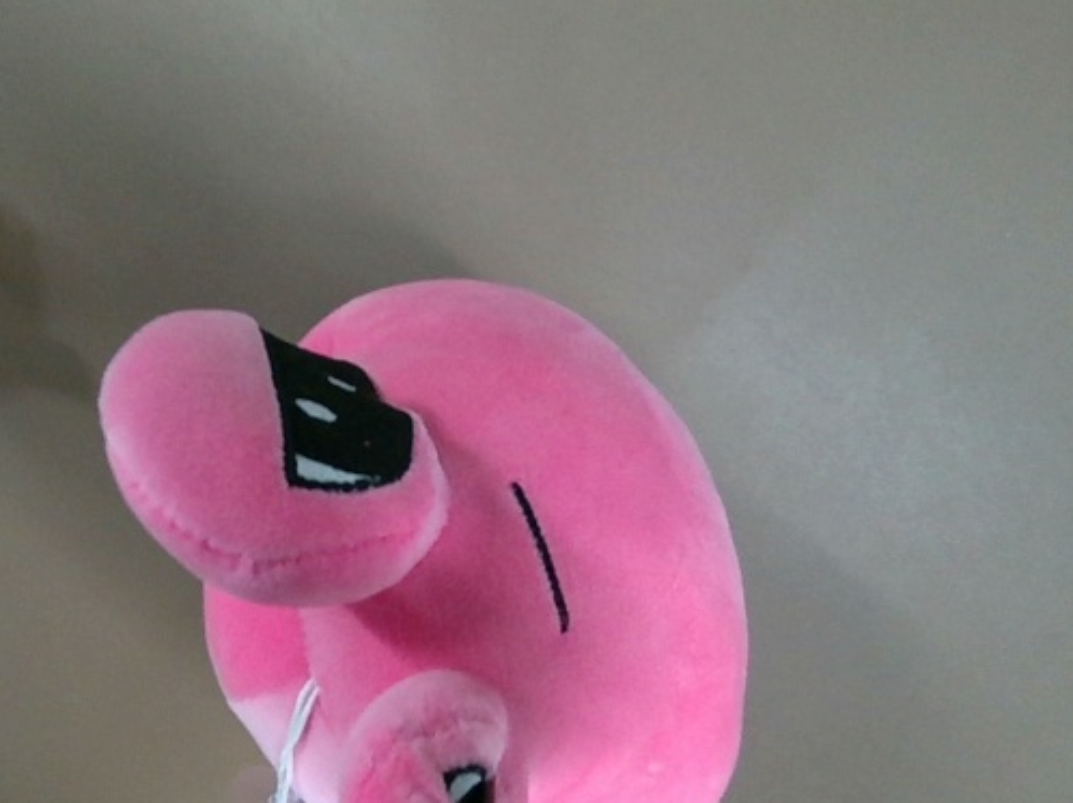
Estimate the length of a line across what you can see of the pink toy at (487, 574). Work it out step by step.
True size ≈ 13.6 cm
Edges: (228, 701), (706, 468)
Size in the image = √((706 − 228)² + (701 − 468)²) = 532 px
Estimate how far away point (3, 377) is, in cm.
52.3
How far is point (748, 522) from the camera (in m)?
0.452
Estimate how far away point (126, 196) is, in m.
0.485
